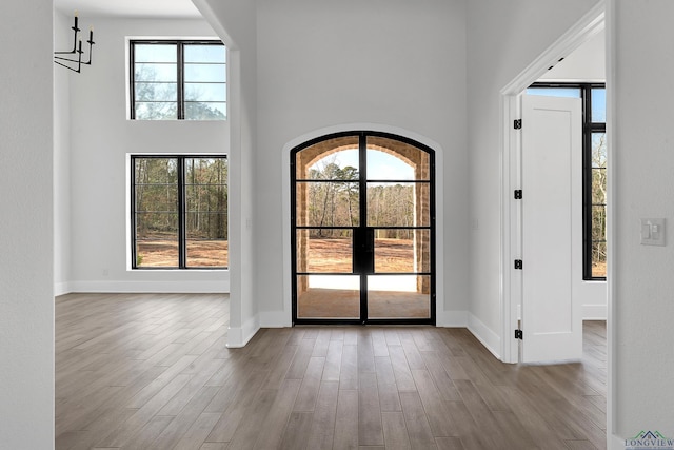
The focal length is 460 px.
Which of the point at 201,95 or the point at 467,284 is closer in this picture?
the point at 467,284

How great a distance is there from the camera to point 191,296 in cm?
740

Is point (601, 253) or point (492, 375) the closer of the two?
point (492, 375)

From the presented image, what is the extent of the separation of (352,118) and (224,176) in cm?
317

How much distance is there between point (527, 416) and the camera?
2916 millimetres

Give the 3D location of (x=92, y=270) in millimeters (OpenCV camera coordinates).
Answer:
(-4109, 760, 7688)

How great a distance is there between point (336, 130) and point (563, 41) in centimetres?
292

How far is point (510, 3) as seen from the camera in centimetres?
396

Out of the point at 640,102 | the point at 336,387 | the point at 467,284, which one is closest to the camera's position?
the point at 640,102

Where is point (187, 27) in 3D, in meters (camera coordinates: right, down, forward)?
(-2.50, -3.30, 7.68)

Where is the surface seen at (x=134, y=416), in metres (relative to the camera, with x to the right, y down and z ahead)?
(-1.30, 1.23, 2.95)

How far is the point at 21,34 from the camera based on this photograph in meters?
1.70

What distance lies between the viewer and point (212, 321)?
5660 millimetres

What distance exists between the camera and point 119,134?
764cm

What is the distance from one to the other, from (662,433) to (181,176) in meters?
7.31

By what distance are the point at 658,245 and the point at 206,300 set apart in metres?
6.16

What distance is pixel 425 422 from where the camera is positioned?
2.84 metres

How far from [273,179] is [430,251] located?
208 cm

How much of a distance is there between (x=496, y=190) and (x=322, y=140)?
218cm

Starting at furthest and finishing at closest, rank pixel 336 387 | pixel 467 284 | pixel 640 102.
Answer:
pixel 467 284
pixel 336 387
pixel 640 102

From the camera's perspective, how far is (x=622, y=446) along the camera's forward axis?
2.27 metres

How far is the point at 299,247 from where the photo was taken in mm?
5551

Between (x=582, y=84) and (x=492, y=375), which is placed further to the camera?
(x=582, y=84)
